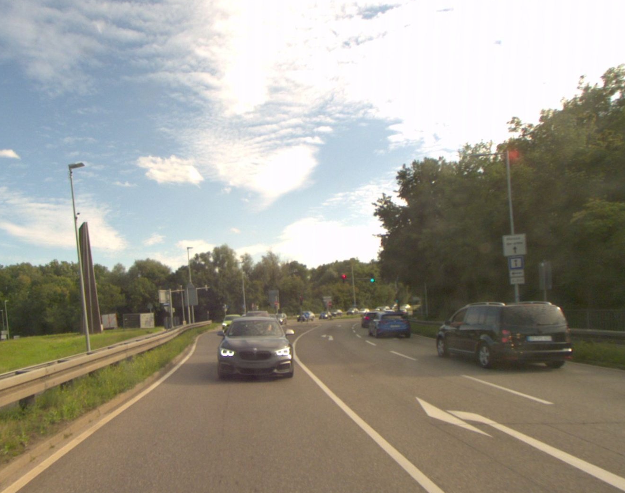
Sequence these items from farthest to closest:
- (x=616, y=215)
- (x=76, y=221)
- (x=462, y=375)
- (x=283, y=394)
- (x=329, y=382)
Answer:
(x=76, y=221), (x=616, y=215), (x=462, y=375), (x=329, y=382), (x=283, y=394)

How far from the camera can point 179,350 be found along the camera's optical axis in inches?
579

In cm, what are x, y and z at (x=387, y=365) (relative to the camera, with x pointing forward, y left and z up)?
(1266, -208, -347)

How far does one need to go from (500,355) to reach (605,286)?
16.8 metres

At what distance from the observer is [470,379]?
1027 centimetres

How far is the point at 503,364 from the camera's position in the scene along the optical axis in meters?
10.4

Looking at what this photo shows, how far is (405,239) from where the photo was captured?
33519mm

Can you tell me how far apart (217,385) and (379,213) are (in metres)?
31.4

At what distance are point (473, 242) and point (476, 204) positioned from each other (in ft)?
8.29

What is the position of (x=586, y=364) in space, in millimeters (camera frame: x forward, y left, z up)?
(10110, -5689, -2606)

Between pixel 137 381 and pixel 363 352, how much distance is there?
10.3 meters

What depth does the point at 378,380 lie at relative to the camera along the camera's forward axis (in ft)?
32.9

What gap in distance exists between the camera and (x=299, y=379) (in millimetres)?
10157

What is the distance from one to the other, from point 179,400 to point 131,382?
1172 millimetres

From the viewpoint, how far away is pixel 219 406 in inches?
284

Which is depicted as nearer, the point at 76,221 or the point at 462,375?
the point at 462,375

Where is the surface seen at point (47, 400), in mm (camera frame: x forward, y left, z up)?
(5466, 3850, -2212)

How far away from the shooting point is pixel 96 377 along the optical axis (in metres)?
6.94

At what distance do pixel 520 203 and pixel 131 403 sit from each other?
21.5 meters

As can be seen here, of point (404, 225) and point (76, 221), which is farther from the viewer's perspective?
point (404, 225)

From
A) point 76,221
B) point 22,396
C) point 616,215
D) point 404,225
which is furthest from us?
point 404,225

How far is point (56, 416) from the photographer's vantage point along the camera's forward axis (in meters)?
5.36

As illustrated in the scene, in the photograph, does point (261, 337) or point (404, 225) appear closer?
point (261, 337)
